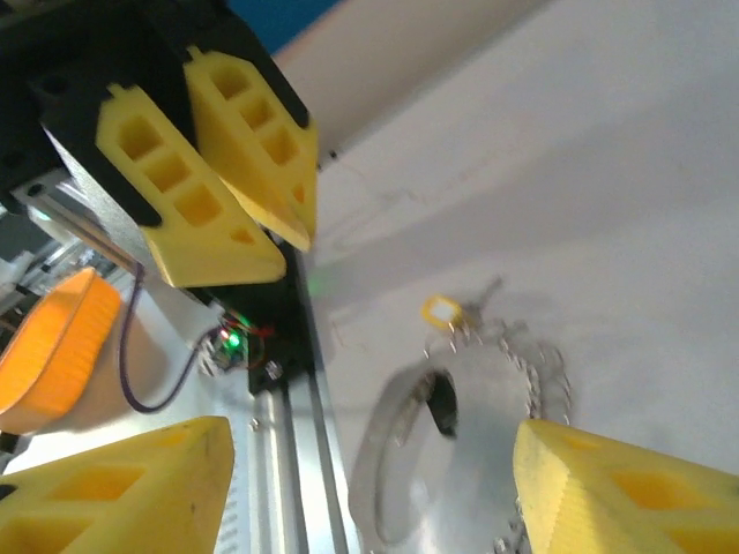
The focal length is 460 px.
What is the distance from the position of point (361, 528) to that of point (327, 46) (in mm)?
587

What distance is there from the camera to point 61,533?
61 millimetres

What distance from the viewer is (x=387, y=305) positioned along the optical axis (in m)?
0.397

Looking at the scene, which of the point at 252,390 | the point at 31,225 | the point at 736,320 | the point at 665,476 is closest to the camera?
the point at 665,476

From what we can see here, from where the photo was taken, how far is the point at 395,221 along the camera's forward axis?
463 millimetres

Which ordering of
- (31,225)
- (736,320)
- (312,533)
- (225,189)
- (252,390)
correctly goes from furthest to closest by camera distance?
(31,225)
(252,390)
(312,533)
(736,320)
(225,189)

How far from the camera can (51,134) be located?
0.112 m

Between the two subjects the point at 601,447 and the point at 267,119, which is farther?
the point at 267,119

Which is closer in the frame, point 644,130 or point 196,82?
point 196,82

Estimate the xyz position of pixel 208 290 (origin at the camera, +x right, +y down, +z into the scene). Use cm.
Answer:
(-13.2, 1.1, 37.5)

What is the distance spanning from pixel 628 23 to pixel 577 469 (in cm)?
52.5

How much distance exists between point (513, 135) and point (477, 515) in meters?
0.340

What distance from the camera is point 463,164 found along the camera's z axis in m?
0.459

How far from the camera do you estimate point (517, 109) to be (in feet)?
1.522

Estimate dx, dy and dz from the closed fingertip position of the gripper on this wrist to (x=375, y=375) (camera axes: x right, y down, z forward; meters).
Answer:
(0.005, 0.044, 0.263)

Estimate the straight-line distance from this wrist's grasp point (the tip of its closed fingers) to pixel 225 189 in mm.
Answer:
80

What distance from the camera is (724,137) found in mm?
314

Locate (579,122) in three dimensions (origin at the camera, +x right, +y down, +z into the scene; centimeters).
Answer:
(18.9, -13.7, 40.2)

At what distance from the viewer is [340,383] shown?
0.372 meters

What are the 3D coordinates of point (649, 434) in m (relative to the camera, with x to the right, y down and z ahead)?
(0.147, 0.082, 0.234)

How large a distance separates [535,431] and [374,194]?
1.470 feet

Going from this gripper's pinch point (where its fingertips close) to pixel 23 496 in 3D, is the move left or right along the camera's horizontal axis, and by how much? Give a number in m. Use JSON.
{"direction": "left", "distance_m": 0.049}

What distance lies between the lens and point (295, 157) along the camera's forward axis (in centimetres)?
13.9

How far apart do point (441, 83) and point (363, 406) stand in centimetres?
43.5

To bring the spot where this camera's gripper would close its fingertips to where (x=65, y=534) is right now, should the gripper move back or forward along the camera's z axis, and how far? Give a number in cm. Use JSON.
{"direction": "back", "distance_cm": 3.3}

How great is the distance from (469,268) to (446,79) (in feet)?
1.085

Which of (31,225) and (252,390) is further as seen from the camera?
(31,225)
